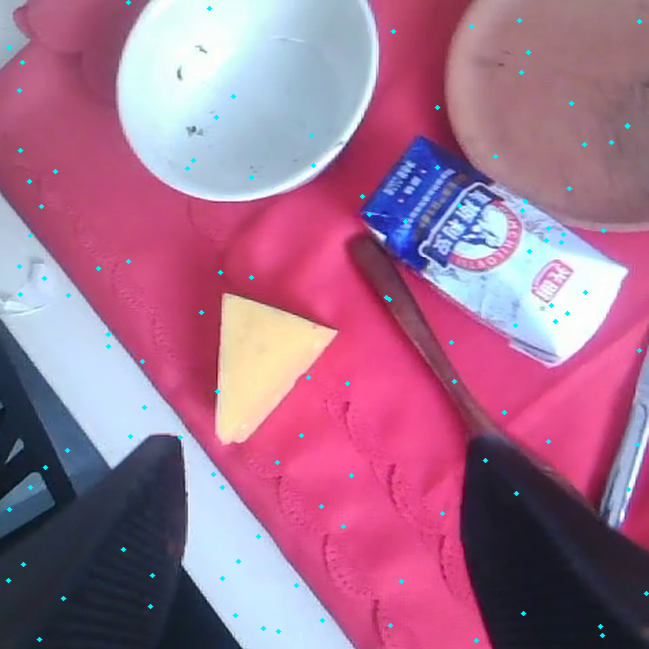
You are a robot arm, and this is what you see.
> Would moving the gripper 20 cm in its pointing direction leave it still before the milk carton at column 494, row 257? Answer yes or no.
no
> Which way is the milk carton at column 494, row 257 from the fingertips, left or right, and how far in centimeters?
right 6.9 cm
